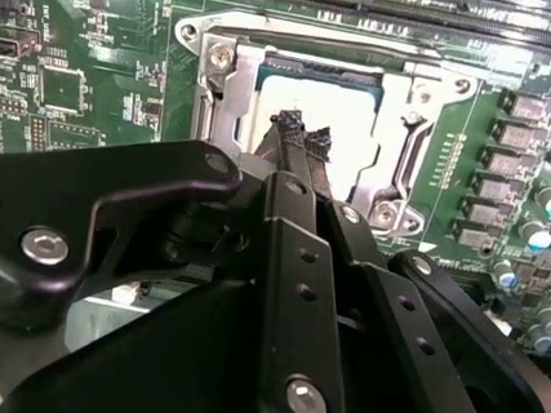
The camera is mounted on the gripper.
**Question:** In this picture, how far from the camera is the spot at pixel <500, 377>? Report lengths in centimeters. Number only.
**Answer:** 9.7

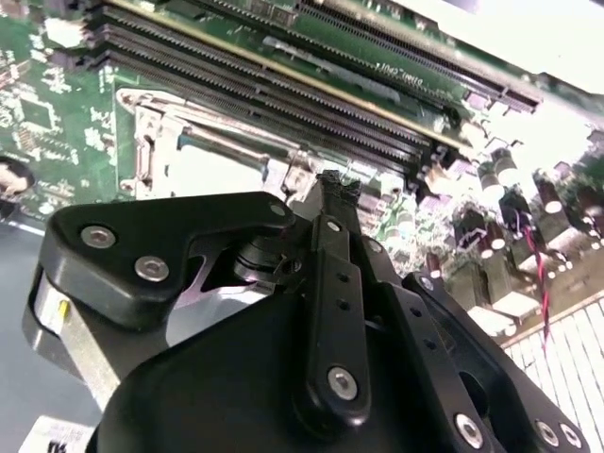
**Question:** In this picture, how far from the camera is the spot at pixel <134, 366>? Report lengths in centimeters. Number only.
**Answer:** 6.5

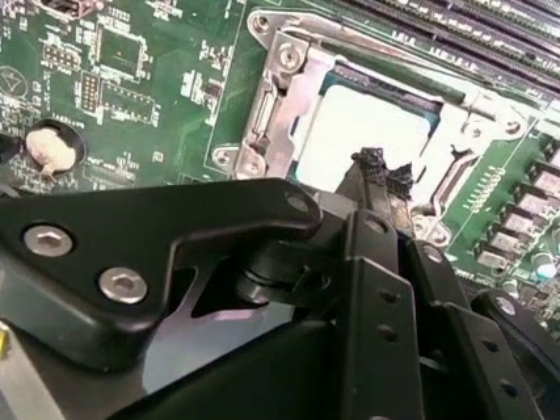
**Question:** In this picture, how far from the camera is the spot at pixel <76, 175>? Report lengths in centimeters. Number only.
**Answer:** 23.1

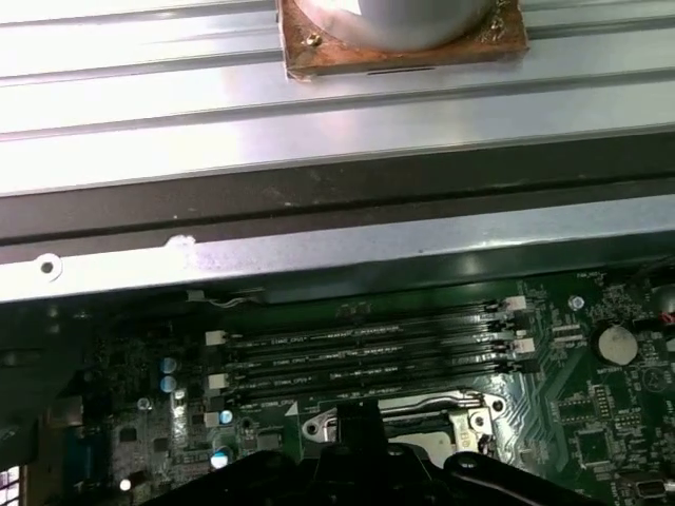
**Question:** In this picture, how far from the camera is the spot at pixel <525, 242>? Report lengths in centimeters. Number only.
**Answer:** 7.4

